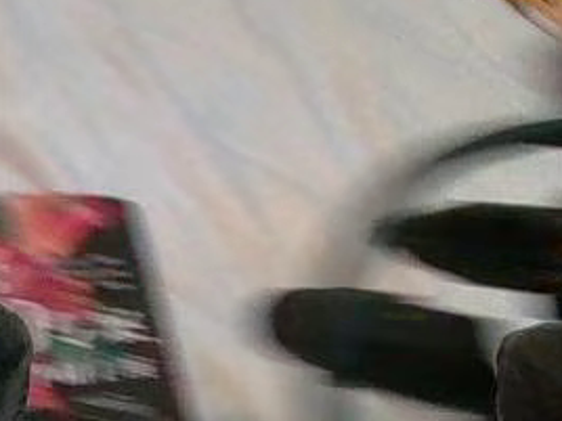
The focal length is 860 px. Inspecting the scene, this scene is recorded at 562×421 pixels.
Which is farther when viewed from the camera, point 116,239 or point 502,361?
point 116,239

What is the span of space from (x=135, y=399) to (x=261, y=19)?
1.018ft

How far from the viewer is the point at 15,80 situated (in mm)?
401

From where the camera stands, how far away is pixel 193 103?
1.407 feet

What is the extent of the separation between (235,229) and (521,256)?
0.15 m

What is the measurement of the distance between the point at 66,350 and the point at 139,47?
22.6 centimetres

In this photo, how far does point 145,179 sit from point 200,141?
1.78 inches

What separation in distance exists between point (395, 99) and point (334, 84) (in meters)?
0.04

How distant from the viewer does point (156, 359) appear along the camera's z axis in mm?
282

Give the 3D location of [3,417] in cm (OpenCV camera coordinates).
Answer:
(-3.0, 2.3, 9.0)

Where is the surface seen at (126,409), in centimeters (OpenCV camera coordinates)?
(-4.8, 6.2, 26.2)

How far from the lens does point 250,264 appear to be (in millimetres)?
348

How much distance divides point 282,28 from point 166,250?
0.22 m

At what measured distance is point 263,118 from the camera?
1.432ft

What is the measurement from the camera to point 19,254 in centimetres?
30.1

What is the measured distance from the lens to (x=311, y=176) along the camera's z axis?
0.41 m

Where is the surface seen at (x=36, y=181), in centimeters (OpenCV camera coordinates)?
(-10.0, -1.2, 34.7)

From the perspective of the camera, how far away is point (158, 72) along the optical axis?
1.452 feet

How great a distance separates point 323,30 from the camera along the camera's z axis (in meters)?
0.53
